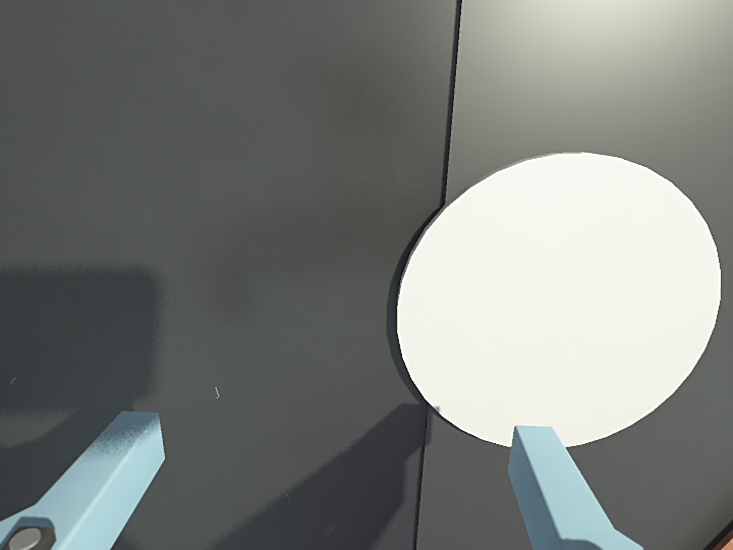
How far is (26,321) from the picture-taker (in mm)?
170

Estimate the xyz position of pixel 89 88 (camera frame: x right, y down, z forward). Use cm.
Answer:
(-8.0, -5.4, 14.6)

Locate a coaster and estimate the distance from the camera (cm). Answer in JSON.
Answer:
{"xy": [558, 298], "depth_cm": 16.0}

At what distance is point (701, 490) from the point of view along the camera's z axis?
0.620 feet

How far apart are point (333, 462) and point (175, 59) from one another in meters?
0.14

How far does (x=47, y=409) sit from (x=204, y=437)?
5.6 cm

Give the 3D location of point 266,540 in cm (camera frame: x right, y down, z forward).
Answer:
(-4.0, 10.5, 20.1)

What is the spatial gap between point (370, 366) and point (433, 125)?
8.2 cm

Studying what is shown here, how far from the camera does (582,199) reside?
149 millimetres

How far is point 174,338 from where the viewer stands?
0.564ft

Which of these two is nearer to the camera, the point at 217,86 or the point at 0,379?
the point at 217,86

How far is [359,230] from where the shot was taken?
159 millimetres

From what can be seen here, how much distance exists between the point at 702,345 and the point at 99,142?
0.20m

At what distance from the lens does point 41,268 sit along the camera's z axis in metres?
0.16

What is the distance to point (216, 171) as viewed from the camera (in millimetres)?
153

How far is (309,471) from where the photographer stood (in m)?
0.19

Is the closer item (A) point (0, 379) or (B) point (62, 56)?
(B) point (62, 56)
